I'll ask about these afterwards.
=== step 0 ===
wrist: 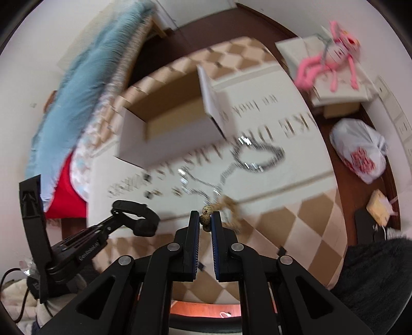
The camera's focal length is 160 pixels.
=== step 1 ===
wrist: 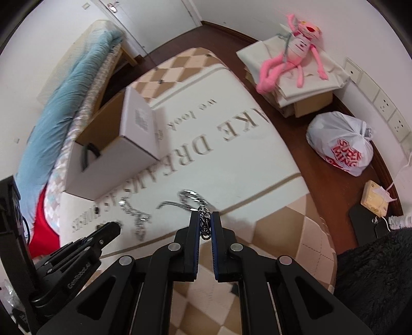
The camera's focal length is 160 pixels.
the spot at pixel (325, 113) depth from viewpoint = 0.455m
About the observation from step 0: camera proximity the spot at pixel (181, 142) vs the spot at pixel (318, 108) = The spot at pixel (181, 142)
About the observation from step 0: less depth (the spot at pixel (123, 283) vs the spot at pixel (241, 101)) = The spot at pixel (123, 283)
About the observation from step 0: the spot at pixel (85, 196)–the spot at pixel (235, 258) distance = 0.533m
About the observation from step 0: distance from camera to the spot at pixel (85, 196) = 0.413m
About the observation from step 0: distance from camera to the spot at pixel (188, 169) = 0.265m
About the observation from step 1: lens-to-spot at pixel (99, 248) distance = 0.118m
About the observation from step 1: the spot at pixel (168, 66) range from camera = 0.318m
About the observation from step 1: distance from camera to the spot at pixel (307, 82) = 0.428m
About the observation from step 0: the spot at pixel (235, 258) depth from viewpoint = 0.071m
